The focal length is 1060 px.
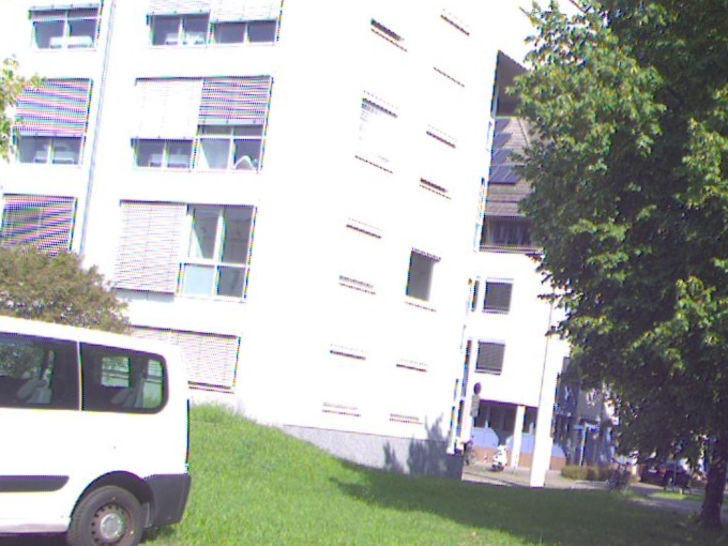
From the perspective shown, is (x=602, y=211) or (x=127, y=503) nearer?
(x=127, y=503)

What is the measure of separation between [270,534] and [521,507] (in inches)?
464

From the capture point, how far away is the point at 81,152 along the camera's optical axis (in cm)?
3071

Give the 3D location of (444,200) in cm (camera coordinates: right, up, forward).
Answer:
(230, 193, 3011)

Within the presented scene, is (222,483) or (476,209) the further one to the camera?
(476,209)

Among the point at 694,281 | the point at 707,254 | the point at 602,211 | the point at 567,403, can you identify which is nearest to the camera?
the point at 694,281

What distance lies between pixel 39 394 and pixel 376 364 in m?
19.0

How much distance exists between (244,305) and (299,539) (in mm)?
16081

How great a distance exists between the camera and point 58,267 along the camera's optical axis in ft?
81.8

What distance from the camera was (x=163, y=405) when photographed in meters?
10.0

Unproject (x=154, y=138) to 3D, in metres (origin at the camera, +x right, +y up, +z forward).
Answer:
(-5.14, 3.17, 29.26)

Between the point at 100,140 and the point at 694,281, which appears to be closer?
the point at 694,281

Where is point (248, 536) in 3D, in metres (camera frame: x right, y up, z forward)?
(-1.14, -2.54, 10.75)

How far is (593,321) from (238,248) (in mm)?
18395

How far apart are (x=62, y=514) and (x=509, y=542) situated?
236 inches

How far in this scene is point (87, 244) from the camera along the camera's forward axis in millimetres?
30135

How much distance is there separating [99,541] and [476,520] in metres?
8.25

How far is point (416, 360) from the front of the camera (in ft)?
96.4

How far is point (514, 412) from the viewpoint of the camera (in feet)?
195

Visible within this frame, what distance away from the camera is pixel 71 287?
78.7 feet

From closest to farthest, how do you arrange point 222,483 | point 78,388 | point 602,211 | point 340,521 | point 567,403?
point 78,388 < point 602,211 < point 340,521 < point 222,483 < point 567,403

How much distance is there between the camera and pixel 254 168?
89.5ft

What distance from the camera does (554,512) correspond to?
2120cm
